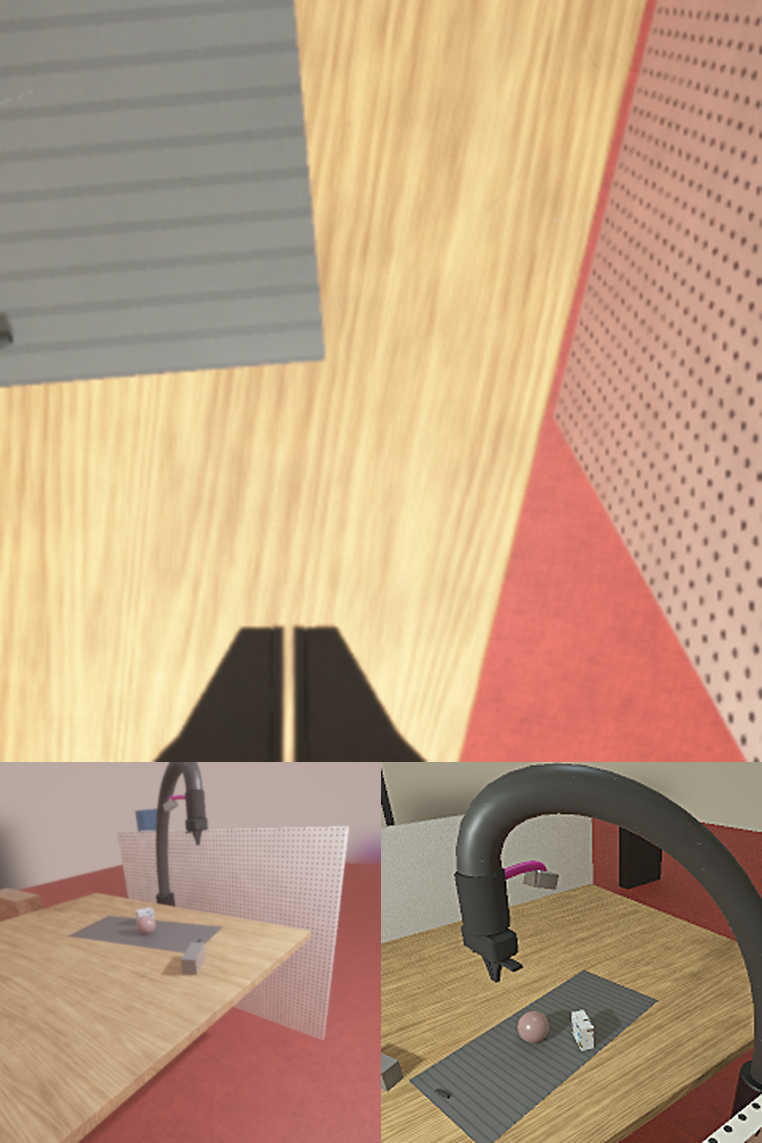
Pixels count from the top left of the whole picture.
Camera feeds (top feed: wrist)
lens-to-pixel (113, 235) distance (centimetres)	40
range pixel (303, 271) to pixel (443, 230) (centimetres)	6
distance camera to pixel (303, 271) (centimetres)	41
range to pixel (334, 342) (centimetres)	43
